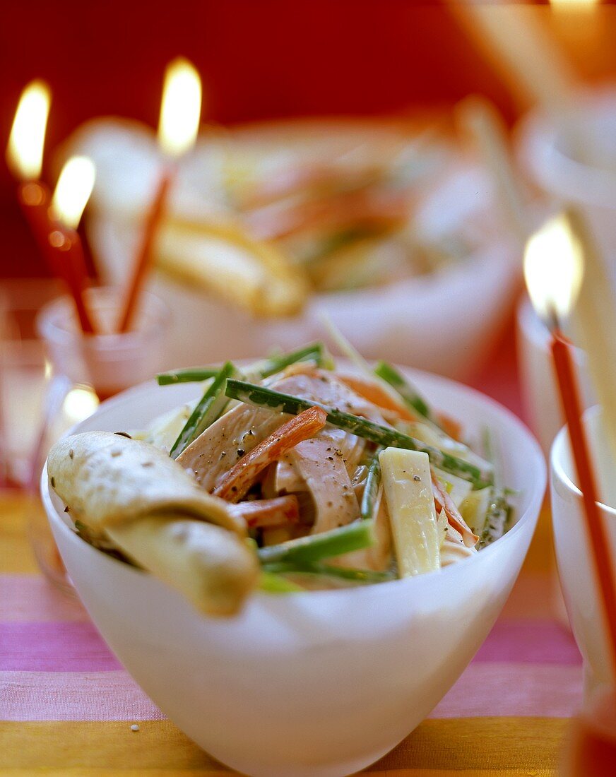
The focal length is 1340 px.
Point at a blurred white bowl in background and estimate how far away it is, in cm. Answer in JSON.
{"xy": [366, 313], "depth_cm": 50.7}
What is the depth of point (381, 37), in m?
0.735
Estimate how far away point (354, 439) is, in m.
0.372
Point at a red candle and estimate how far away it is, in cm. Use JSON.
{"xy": [145, 251], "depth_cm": 47.1}
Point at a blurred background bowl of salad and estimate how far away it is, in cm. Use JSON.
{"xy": [311, 238], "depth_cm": 54.7}
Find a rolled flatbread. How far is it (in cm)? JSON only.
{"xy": [156, 515], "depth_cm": 32.6}
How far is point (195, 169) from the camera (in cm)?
60.4
